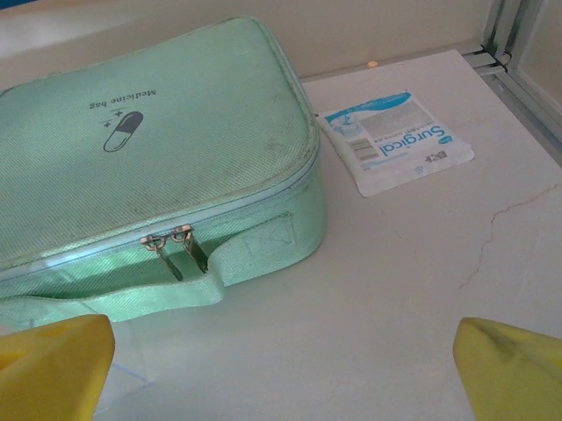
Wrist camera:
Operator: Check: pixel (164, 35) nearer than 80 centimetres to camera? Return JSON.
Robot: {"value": true}
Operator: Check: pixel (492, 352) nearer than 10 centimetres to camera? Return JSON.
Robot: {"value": true}
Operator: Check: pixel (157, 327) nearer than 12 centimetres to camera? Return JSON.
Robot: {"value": false}
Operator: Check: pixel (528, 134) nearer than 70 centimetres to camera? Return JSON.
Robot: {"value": true}
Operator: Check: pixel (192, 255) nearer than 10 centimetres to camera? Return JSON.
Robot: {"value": false}
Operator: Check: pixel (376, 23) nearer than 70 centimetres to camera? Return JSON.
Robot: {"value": true}
